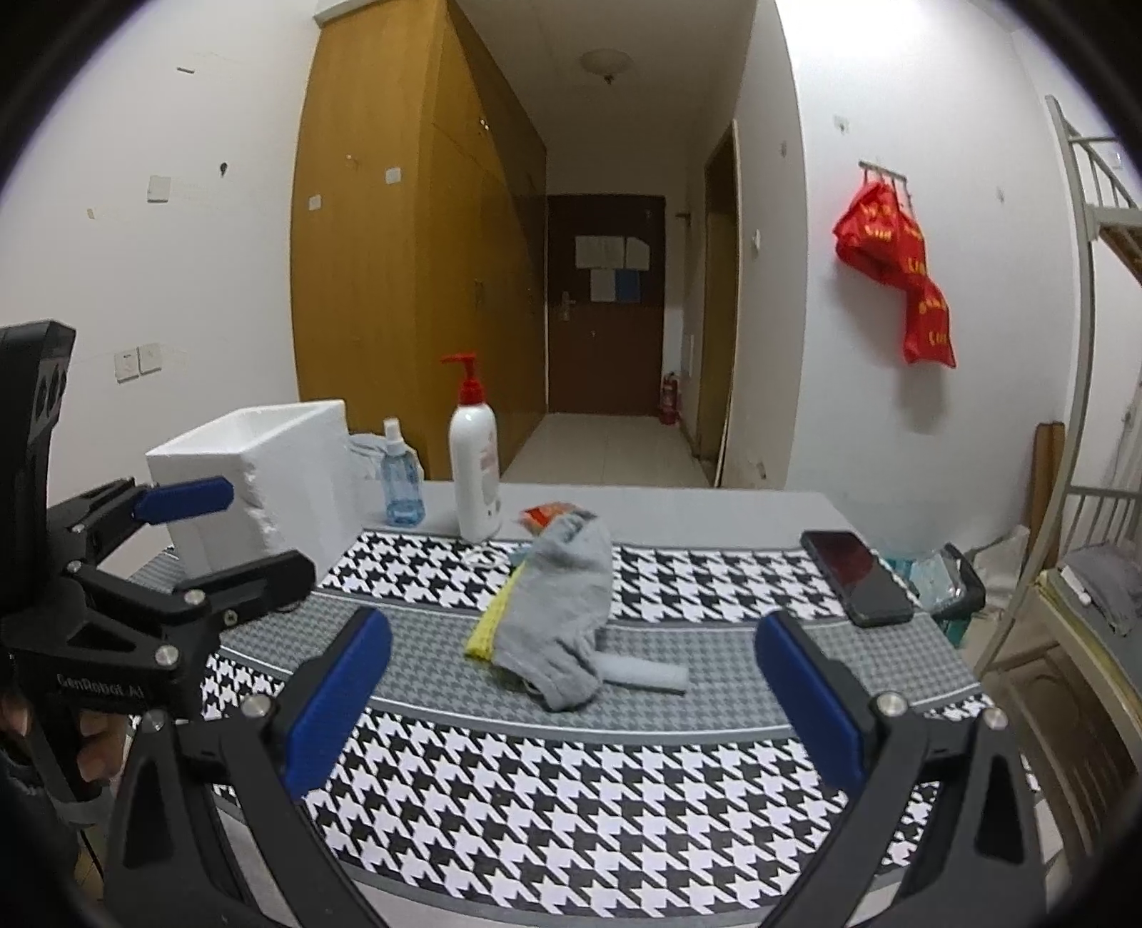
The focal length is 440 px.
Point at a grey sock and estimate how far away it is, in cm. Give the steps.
Location: (557, 610)
Edges: (507, 603), (608, 616)
Span in the image = √((608 - 507)² + (616 - 603)²) = 102 px
Actual span ≈ 7.5 cm
Distance = focal length × actual span / span in the image = 440 × 7.5 / 102 = 32.4 cm
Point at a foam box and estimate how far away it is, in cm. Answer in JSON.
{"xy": [283, 459], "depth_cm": 32.9}
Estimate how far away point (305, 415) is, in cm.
36.8
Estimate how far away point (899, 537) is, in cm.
135.0
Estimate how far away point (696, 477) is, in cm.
263.8
